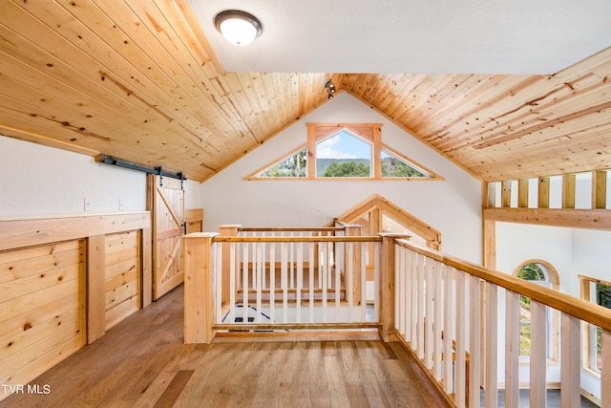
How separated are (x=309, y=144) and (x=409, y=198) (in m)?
2.14

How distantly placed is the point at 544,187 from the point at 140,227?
5.71 meters

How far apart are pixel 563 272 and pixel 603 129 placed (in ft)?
11.4

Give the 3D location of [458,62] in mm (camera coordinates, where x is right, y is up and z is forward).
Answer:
(1128, 1040, 2135)

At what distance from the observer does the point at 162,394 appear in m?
1.84

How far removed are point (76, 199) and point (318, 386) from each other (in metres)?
2.47

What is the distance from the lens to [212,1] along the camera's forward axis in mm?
1510

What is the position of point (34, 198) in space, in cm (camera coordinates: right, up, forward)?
(-194, 4, 207)

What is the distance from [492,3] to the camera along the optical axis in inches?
59.3

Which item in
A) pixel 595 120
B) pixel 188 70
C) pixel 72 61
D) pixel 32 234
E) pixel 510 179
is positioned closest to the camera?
pixel 72 61

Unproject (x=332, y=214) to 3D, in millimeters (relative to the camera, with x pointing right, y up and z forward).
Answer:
(513, -198, 5465)

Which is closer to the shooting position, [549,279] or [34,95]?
[34,95]

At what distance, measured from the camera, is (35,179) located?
2.08m

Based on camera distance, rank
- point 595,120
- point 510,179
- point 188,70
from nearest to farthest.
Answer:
1. point 188,70
2. point 595,120
3. point 510,179

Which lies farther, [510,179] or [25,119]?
[510,179]

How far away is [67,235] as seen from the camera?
230 centimetres

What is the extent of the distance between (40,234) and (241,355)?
1.70 m

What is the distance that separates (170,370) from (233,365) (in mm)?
449

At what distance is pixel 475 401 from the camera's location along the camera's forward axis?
1.48m

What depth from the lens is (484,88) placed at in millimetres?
3371

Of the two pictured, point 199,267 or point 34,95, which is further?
point 199,267

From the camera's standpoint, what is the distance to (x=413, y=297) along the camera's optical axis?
217 centimetres

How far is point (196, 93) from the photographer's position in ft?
8.95
